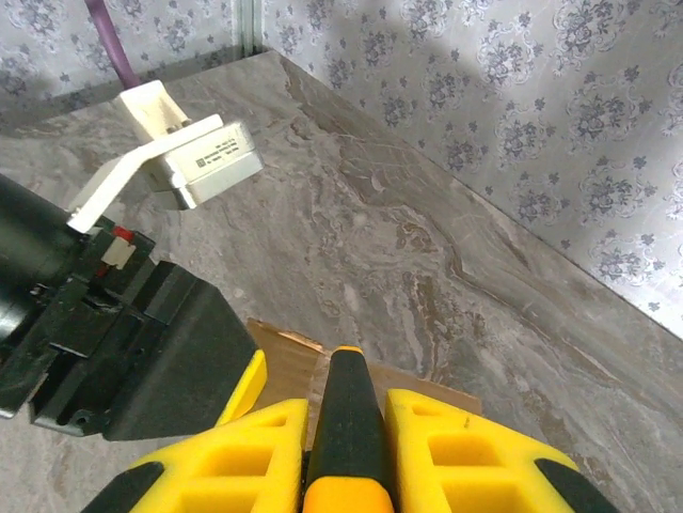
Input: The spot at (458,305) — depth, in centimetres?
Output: 45.2
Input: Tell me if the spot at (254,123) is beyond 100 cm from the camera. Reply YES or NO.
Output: NO
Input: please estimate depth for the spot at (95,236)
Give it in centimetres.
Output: 13.1
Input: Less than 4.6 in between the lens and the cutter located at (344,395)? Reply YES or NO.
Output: YES
